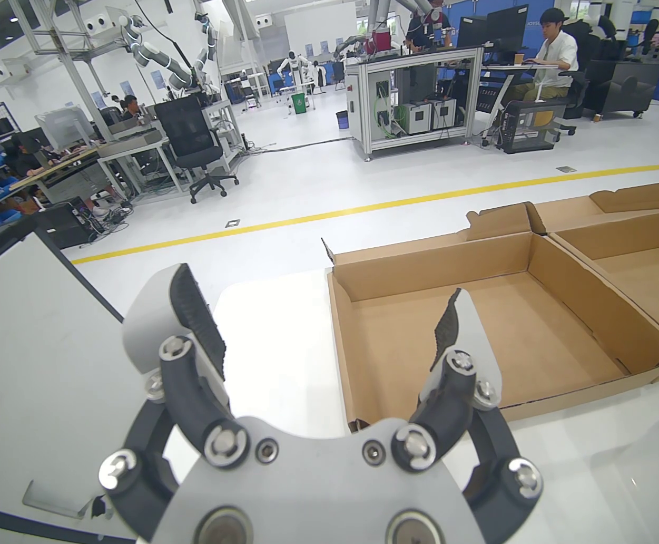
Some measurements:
Quick sanity check: the point at [301, 146] more than 7 m out from the camera? No.
State how much farther from the camera the point at [523, 156] is than the point at [276, 361]. Use metres. No need to be exact. Use a full sentence. From the viewpoint, the point at [523, 156] is farther than the point at [276, 361] by approximately 2.1 m.
Tell me how far into the scene the point at [308, 16] sits, measured from the camera. Use metres. No need to be exact. Use a full sentence. The distance from the camera to the point at [308, 16] is 4.7 m.
